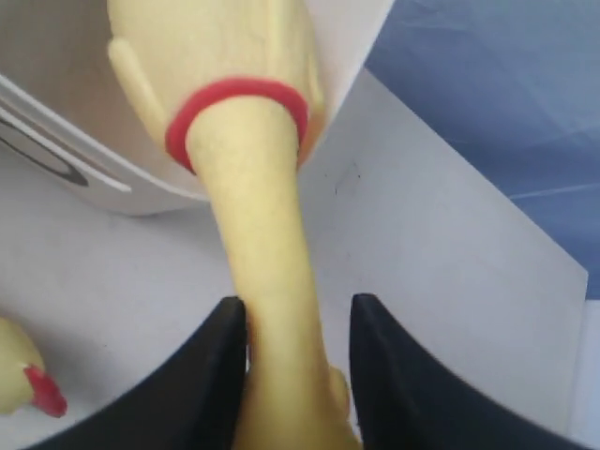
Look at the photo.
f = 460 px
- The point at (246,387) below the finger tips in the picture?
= yes
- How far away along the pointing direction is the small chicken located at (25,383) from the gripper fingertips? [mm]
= 67
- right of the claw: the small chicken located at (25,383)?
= no
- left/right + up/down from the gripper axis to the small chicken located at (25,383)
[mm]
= 121 to the left and 75 down
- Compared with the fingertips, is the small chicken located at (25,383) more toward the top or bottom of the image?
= bottom
